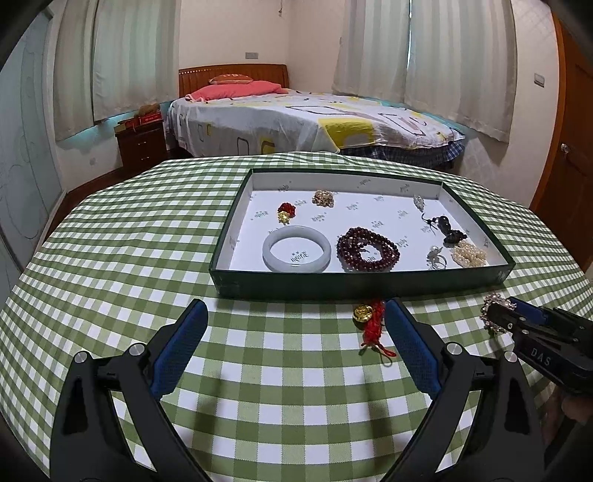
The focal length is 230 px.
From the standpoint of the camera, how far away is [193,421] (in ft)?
0.339

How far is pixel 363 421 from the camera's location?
0.362 ft

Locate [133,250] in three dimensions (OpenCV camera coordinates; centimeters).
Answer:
(-20.2, 1.4, 22.9)

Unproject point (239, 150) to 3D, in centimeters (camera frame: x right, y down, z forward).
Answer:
(-24.0, -37.0, 88.2)

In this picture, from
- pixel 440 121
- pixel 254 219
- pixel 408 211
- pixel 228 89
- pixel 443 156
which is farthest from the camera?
pixel 228 89

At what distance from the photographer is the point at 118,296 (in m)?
0.176

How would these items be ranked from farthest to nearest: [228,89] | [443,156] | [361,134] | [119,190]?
1. [228,89]
2. [443,156]
3. [361,134]
4. [119,190]

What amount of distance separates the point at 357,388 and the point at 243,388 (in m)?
0.078

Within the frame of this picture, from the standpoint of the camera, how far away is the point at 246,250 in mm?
238

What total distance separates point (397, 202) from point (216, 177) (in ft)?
1.034

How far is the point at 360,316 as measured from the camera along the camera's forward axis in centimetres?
17.1

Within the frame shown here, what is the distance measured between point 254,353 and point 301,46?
119.33 inches

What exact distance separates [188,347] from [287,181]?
292 mm

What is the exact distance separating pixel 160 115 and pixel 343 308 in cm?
220.3

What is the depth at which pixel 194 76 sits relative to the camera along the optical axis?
1.736 meters

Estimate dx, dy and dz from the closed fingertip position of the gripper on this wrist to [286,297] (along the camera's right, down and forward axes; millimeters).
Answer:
(-8, 14, 57)

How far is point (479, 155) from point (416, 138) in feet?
2.963

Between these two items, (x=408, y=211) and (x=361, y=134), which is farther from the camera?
(x=361, y=134)

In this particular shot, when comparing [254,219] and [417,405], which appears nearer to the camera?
[417,405]

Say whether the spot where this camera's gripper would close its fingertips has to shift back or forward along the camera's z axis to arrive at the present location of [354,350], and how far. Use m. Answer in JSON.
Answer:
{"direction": "forward", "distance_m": 0.024}

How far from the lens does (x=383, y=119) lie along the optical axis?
842 millimetres

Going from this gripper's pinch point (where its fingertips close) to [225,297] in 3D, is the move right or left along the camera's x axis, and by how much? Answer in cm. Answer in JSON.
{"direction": "left", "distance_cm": 6.3}

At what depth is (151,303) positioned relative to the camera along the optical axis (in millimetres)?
176

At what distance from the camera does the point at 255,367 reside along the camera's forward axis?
143 millimetres

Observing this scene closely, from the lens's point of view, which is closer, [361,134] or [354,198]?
[354,198]

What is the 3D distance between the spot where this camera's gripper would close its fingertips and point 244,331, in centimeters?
6.6

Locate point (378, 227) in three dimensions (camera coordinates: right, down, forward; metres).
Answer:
(0.105, -0.016, 0.280)
